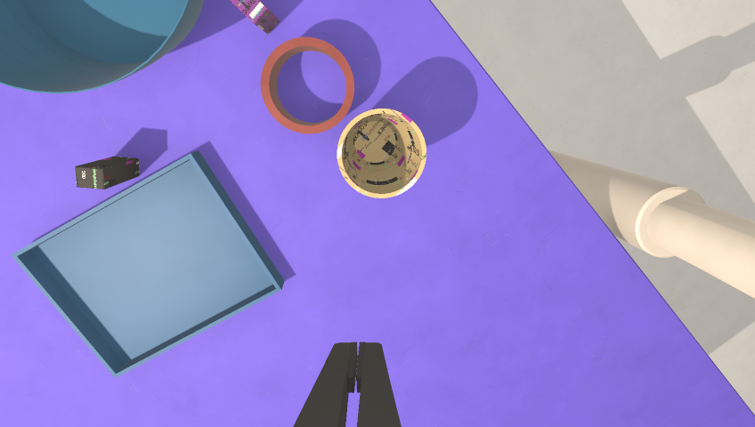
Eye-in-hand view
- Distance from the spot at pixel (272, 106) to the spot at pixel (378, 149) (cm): 12.7
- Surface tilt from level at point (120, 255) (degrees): 0
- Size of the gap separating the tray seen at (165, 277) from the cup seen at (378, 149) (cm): 14.5
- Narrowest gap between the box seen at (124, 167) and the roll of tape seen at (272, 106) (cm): 16.3
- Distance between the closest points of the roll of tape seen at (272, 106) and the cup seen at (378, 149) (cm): 1.0
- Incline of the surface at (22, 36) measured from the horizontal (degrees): 75
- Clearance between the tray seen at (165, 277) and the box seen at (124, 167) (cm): 0.7
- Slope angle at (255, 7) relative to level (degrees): 0
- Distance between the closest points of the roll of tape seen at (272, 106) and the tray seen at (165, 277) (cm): 9.9
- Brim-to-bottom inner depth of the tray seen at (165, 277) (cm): 2.1
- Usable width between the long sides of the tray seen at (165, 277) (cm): 17.3
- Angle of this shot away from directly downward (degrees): 16
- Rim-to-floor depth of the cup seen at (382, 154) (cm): 10.7
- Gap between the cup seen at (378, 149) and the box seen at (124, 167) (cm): 22.5
